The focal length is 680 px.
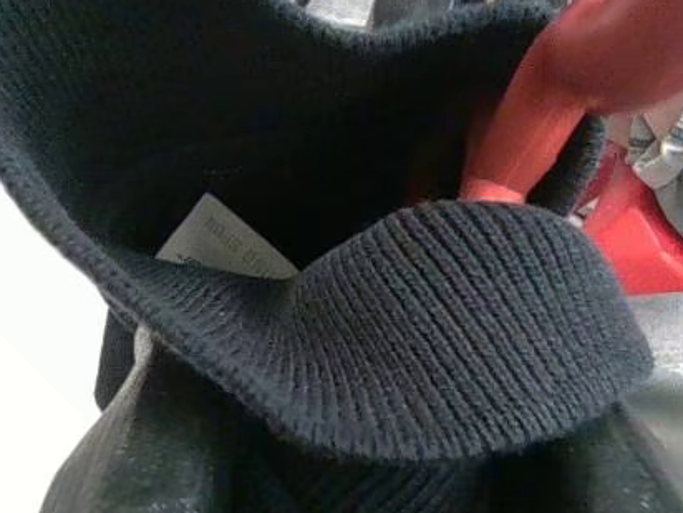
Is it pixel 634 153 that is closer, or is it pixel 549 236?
pixel 549 236

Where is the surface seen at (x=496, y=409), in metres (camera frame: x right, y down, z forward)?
(0.013, 0.013, 0.058)

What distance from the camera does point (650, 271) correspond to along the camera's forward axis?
725mm

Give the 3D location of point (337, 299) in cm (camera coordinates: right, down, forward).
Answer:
(0.0, 0.4, 6.6)

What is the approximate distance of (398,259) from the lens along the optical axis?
0.206 ft

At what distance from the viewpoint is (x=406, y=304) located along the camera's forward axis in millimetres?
62

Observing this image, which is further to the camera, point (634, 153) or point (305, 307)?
point (634, 153)

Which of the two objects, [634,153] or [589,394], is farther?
[634,153]

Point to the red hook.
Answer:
(627, 37)

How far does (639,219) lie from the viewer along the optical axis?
734 millimetres

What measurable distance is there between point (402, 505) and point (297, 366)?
1.7 centimetres

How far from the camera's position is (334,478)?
0.065 metres

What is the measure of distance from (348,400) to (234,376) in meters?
0.011

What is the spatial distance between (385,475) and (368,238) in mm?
23

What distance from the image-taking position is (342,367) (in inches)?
2.47

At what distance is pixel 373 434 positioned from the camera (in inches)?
2.32

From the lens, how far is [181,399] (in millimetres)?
65
